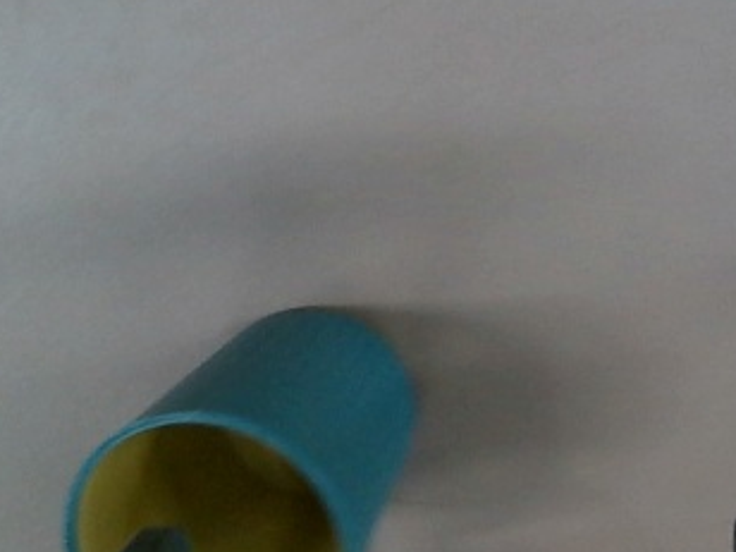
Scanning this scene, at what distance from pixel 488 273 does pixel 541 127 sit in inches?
2.11

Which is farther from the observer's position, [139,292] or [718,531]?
[139,292]

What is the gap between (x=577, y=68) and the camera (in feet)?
0.955

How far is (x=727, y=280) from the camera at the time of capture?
298 mm

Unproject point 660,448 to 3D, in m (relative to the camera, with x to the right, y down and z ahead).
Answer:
(0.103, 0.061, 0.320)

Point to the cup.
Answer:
(244, 486)

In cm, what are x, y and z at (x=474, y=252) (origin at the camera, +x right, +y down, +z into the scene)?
(3.7, -0.8, 31.7)

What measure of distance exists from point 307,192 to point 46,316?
4.34 inches

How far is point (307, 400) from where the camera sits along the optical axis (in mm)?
268

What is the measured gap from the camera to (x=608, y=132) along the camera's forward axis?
29.4cm

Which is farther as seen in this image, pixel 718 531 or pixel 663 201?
pixel 718 531

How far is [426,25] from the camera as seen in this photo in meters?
0.300

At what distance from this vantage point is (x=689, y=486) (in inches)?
12.65

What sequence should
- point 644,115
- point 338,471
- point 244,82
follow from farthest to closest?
point 244,82
point 644,115
point 338,471

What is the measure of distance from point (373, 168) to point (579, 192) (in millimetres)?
70

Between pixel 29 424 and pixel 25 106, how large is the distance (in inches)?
4.71

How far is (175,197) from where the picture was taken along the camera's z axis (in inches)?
13.29

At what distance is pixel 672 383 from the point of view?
31.2 cm
